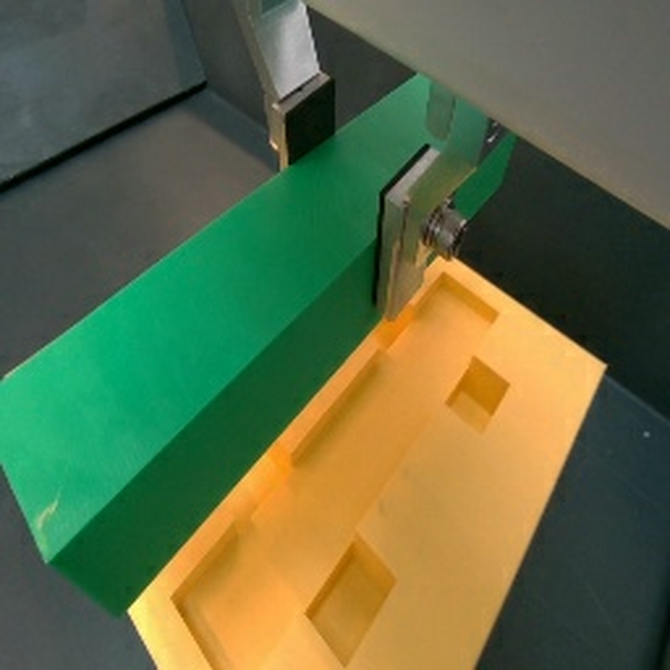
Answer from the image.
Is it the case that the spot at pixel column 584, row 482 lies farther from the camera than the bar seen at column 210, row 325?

Yes.

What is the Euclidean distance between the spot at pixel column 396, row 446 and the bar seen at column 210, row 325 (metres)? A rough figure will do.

0.13 m.

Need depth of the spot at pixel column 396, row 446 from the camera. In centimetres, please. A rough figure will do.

21 cm.

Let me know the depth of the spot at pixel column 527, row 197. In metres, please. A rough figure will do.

0.29 m.

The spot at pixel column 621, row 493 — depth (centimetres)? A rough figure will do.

25 cm.

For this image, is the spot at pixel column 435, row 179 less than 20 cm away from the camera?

Yes.

